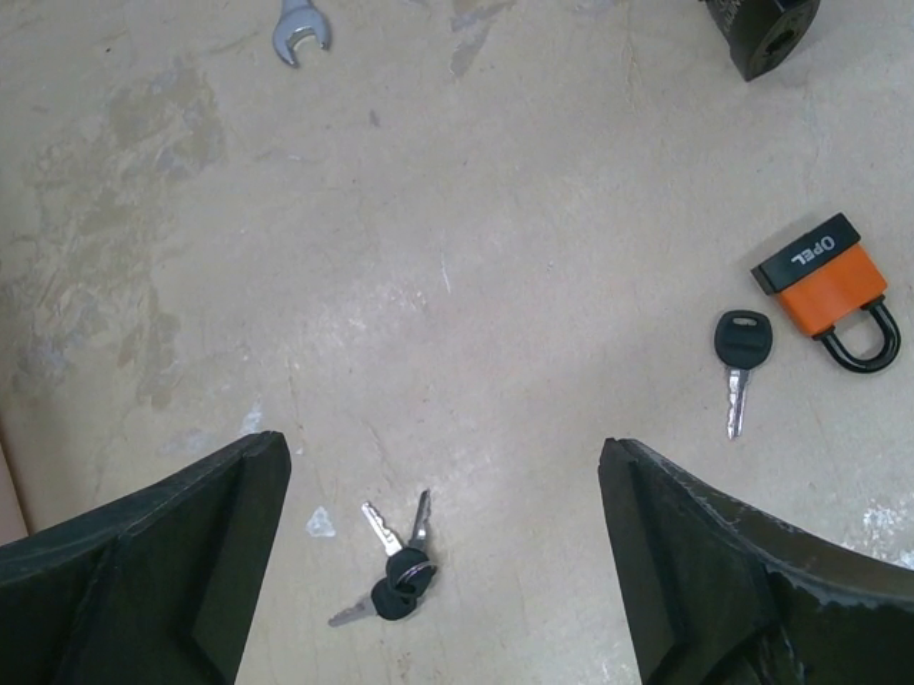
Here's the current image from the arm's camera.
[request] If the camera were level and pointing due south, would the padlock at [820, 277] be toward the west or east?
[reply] west
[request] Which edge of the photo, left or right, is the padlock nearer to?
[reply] right
